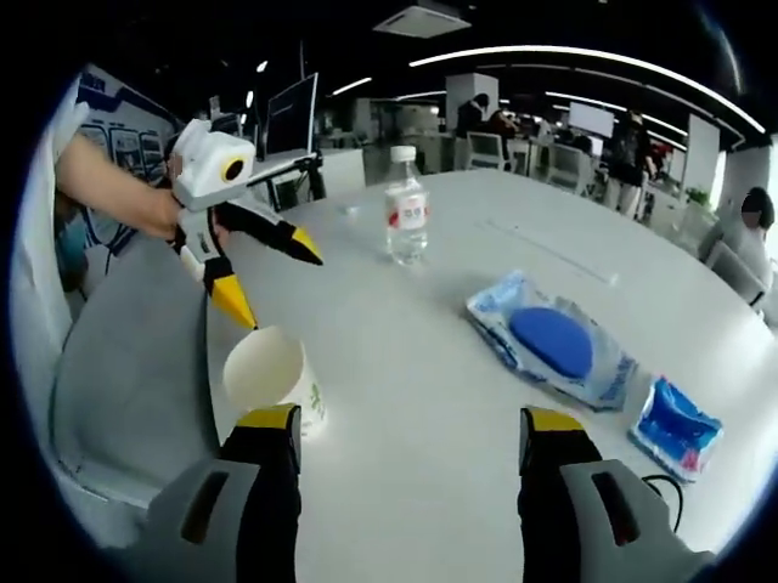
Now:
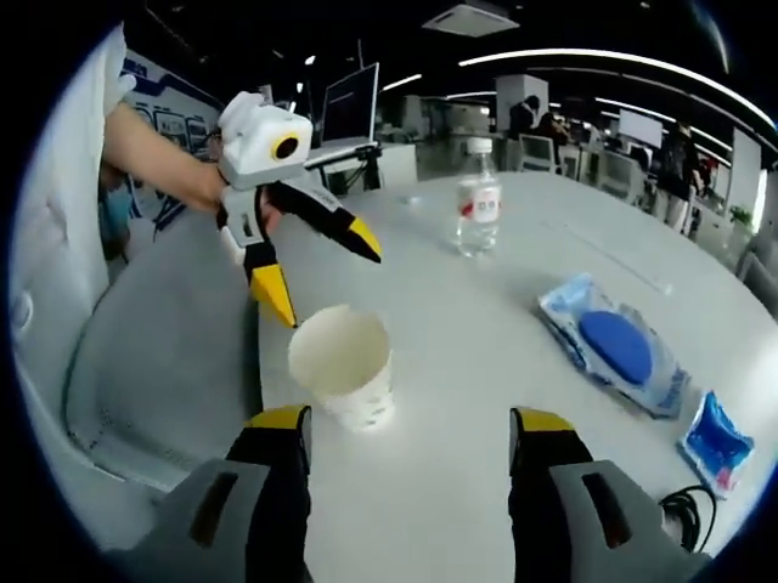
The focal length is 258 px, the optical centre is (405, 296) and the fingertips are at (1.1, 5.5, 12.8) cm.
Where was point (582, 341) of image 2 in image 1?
[513, 340]
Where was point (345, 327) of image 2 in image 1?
[268, 349]
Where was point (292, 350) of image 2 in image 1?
[226, 370]
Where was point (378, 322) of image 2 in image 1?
[297, 343]
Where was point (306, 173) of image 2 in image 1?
[249, 191]
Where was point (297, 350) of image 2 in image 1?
[228, 370]
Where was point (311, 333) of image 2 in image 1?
[239, 355]
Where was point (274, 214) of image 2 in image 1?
[222, 233]
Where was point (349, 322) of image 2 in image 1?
[272, 344]
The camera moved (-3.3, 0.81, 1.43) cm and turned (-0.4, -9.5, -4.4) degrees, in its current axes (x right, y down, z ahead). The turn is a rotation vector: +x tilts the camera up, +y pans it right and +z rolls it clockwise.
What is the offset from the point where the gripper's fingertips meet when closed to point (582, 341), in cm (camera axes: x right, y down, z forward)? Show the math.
Match in image 1: (513, 340)
Lens distortion: too large to triangulate
Depth by eye ~ 22.2 cm
Right of the camera ~ 18.6 cm
Down from the camera ~ 4.8 cm
From the fingertips = (right, down, depth) - fingertips = (18.6, 4.8, 22.2) - (1.1, 5.5, 12.8) = (17.5, -0.7, 9.4) cm
Between the fingers? no
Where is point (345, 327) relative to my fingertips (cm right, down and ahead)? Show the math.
Match in image 1: (268, 349)
Lens distortion: too large to triangulate
Depth by eye ~ 17.1 cm
Right of the camera = (x - centre x) * depth / focal length = (345 - 405) * 17.1 / 258 = -4.0 cm
Down from the camera = (y - centre y) * depth / focal length = (327 - 296) * 17.1 / 258 = 2.1 cm
From the fingertips = (right, down, depth) - fingertips = (-4.0, 2.1, 17.1) - (1.1, 5.5, 12.8) = (-5.1, -3.4, 4.3) cm
Between the fingers? no
